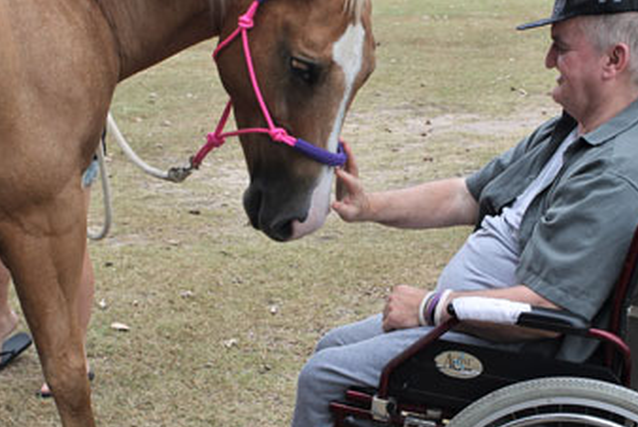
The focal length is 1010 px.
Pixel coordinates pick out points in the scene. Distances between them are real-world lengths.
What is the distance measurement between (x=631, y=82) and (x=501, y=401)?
814mm

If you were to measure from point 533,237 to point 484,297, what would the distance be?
0.66 feet

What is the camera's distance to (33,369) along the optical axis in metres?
4.07

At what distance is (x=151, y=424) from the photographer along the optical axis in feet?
11.8

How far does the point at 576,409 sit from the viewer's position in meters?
2.31

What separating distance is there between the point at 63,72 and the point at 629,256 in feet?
4.71

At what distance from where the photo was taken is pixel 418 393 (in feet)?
7.76

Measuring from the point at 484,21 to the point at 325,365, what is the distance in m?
12.7

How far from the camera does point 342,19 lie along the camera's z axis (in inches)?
97.2

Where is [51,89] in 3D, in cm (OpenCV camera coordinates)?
(-66, -31, 252)

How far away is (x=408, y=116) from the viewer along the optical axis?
8565 millimetres

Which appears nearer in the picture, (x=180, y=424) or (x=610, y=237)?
(x=610, y=237)

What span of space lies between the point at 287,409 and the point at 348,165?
1239 millimetres

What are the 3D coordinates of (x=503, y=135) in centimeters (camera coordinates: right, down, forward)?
(142, -61, 777)

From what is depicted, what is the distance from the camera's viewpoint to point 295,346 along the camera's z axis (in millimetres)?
4203

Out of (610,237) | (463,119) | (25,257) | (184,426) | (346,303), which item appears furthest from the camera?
(463,119)

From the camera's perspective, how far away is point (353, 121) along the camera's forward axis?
330 inches

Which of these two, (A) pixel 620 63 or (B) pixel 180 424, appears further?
(B) pixel 180 424

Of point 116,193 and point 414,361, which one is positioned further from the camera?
point 116,193

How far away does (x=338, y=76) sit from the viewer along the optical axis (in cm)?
250

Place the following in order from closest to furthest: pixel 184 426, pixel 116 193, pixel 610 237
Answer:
pixel 610 237 → pixel 184 426 → pixel 116 193

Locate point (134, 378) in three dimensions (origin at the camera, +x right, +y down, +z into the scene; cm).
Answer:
(-71, 63, 394)

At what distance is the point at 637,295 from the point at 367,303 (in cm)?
243
